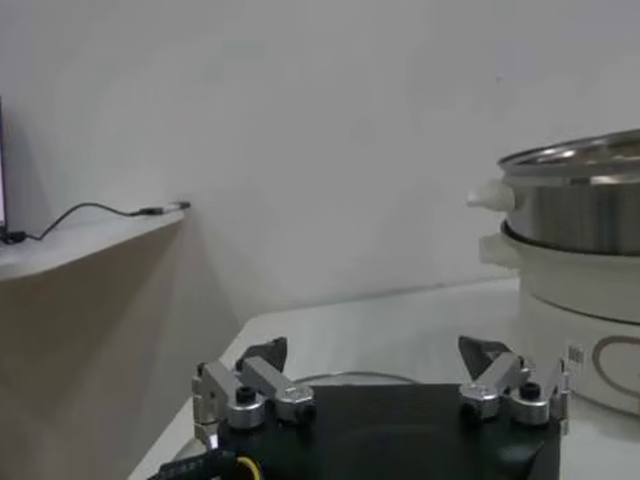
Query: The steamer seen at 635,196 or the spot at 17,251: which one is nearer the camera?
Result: the steamer seen at 635,196
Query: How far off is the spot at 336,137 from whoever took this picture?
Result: 71.0 cm
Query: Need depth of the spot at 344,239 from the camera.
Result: 74.3 cm
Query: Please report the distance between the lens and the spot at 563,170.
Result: 32.6 cm
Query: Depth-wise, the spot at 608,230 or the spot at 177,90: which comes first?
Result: the spot at 608,230
